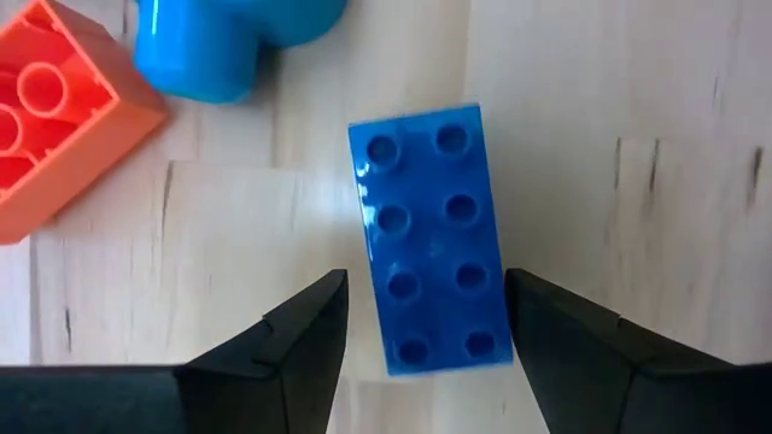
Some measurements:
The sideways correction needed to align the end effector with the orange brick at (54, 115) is nine centimetres to the left.
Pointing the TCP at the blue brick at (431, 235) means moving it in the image up.
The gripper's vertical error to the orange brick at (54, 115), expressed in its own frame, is five centimetres up.
